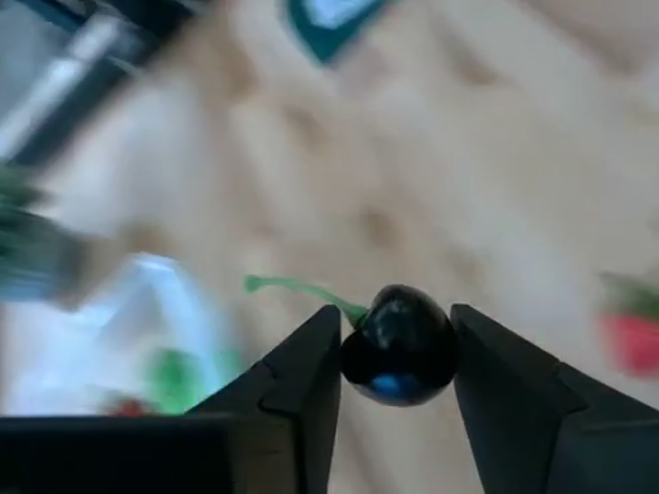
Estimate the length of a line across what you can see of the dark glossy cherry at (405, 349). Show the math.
Real size: about 2.6 cm
Opposite edges: (368, 397), (438, 307)
Apparent size = sqrt((438 - 368)^2 + (397 - 307)^2) = 114 px
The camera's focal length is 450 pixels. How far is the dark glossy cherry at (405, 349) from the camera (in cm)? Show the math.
Distance = focal length * real size / apparent size = 450 * 2.6 / 114 = 10.3 cm
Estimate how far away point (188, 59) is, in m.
0.476
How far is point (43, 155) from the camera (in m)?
0.593
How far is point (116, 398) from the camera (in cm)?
36.0
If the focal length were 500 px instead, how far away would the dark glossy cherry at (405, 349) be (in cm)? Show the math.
Distance = focal length * real size / apparent size = 500 * 2.6 / 114 = 11.4 cm
